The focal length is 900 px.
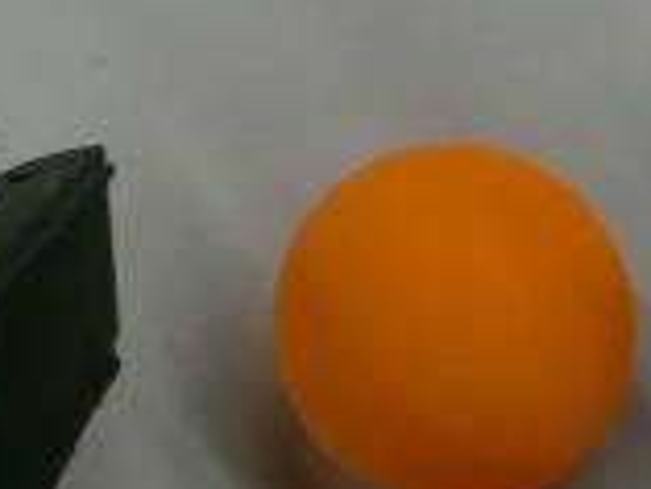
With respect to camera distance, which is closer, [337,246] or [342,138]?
[337,246]

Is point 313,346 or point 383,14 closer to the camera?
point 313,346

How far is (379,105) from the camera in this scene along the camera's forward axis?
5.13 inches

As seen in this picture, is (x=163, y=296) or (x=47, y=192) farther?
(x=163, y=296)

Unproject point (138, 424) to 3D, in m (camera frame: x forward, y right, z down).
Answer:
(0.118, -0.023, 0.022)

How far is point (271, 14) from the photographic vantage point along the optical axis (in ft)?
0.437

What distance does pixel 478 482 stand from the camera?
0.095m

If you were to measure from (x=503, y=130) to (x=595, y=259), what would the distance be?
1.65 inches

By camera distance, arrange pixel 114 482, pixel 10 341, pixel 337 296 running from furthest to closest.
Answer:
pixel 114 482, pixel 337 296, pixel 10 341

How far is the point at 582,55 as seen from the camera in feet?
0.439

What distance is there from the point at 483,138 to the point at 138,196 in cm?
5.0

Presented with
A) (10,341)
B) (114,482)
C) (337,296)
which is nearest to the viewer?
(10,341)

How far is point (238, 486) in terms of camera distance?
0.383ft

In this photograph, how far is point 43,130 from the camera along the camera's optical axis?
12.7cm

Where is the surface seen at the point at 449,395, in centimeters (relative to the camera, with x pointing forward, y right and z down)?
(8.9, 1.2, 1.4)

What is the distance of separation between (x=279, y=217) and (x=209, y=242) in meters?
0.010

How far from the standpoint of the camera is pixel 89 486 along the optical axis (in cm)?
11.6

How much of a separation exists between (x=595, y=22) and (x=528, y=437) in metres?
0.072

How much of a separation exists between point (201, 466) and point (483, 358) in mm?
45

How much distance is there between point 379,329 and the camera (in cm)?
9.0

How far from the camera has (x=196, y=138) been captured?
12.8cm

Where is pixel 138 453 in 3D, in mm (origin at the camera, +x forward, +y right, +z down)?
(117, -23, 26)
